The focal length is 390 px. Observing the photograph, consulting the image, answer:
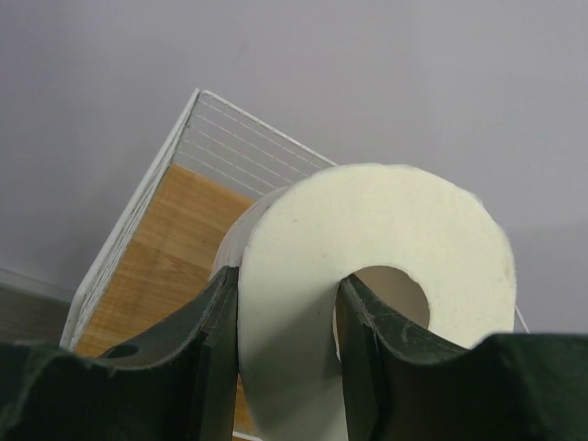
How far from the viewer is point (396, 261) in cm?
12.8

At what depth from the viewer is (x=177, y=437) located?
6.7 centimetres

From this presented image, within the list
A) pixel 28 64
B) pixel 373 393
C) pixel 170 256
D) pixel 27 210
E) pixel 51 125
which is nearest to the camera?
pixel 373 393

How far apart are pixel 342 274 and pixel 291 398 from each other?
0.044 m

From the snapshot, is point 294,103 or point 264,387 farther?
point 294,103

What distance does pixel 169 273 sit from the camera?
246 millimetres

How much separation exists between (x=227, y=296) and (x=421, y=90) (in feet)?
1.248

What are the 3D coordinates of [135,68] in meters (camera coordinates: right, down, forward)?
(-0.163, -0.156, 0.402)

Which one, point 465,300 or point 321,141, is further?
point 321,141

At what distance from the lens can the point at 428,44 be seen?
0.386 m

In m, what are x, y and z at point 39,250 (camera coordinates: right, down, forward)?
(-0.377, 0.044, 0.573)

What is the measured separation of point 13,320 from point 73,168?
0.861 ft

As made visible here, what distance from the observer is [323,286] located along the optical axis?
12.4 centimetres

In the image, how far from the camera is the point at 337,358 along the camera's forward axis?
0.416ft

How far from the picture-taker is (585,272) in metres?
0.599

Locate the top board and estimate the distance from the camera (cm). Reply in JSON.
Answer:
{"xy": [160, 257], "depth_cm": 25.1}

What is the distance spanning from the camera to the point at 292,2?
36.3 cm

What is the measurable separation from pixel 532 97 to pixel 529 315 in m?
0.424
